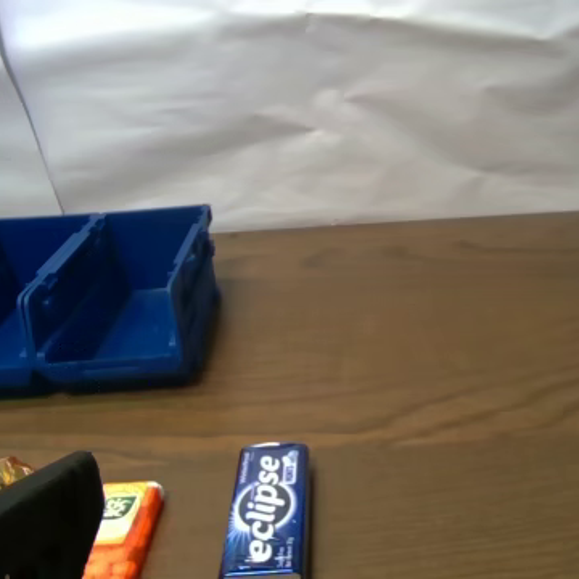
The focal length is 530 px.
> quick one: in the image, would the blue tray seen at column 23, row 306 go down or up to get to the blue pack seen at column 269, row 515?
down
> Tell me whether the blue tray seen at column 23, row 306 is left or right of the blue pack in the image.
left
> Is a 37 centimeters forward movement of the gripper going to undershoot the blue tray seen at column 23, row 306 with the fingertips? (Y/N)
N
